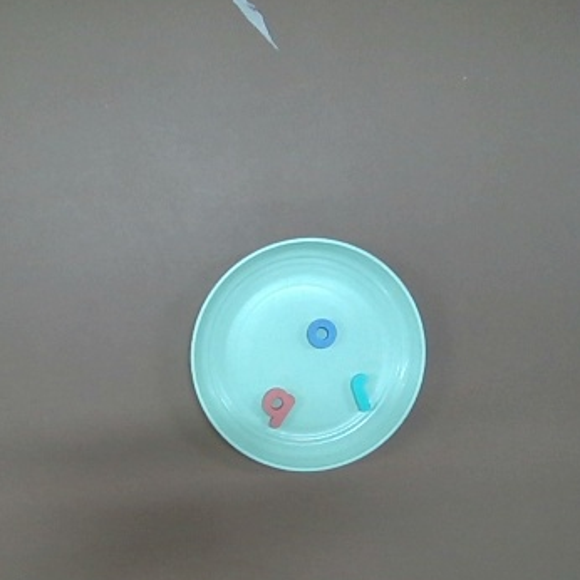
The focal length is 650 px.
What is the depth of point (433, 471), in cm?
58.4
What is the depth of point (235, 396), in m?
0.566
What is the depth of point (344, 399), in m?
0.570
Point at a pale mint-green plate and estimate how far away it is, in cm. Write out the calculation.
Location: (252, 347)
Endpoints: (191, 354), (424, 354)
Size in pixels = 424 - 191 = 233 px
True size ≈ 19.6 cm
Distance from the camera = focal length · true size / size in pixels = 650 · 19.6 / 233 = 54.7 cm
